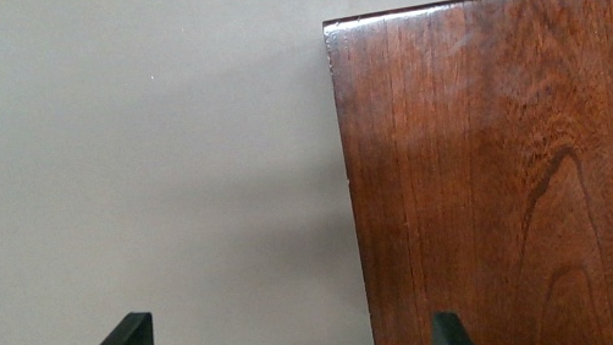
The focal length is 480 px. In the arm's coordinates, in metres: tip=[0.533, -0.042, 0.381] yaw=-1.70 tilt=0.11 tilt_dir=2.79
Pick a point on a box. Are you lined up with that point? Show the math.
Box: pixel (526, 176)
Spot straight below the gripper: (321, 135)
Offset right in the picture ≈ 0.151 m
Offset up in the picture ≈ 0.003 m
Picture right, in the arm's axes = (cos(yaw), sin(yaw)) = (cos(-1.70), sin(-1.70)) = (-0.129, -0.992)
Picture up, in the arm's axes = (-sin(yaw), cos(yaw)) = (0.992, -0.129)
Move = offset right × picture right + offset up × picture up = 0.151 × (-0.129, -0.992) + 0.003 × (0.992, -0.129) = (-0.017, -0.150) m
Target = tip + move = (0.533, -0.042) + (-0.017, -0.150) = (0.516, -0.192) m
Length of the move = √((-0.017)² + (-0.150)²) = 0.151 m
Lined up (within 0.02 m)? 0.151 ≥ 0.02, so no
